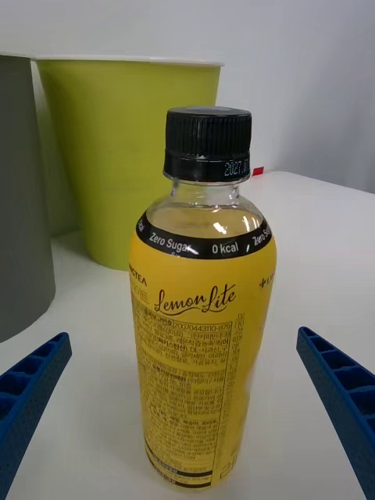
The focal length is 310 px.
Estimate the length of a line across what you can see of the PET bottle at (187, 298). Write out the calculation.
True size ≈ 5.6 cm
Endpoints: (131, 298), (269, 298)
Size in pixels = 269 − 131 = 138 px
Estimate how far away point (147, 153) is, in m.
0.31
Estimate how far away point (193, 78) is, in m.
0.28
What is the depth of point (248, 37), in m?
0.57
